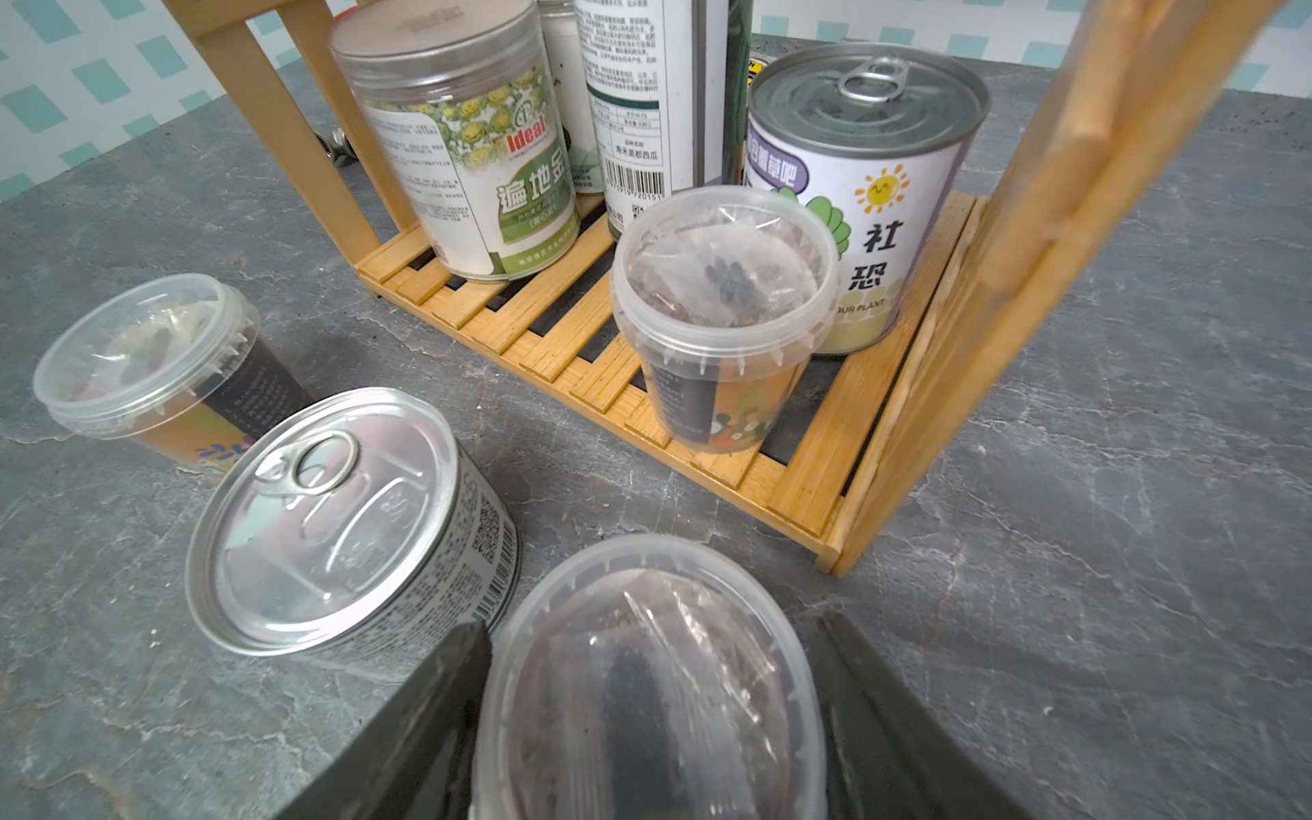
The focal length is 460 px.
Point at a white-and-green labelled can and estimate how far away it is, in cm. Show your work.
Pixel: (863, 115)
Edge pixels: (746, 145), (931, 225)
Apparent span = sqrt((931 - 746)^2 + (225 - 145)^2) = 202 px
True span: about 6.8 cm
Depth = focal length * true span / apparent span = 460 * 6.8 / 202 = 15.5 cm
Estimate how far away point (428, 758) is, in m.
0.060
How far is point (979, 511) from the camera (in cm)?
17.6
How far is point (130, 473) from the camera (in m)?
0.224
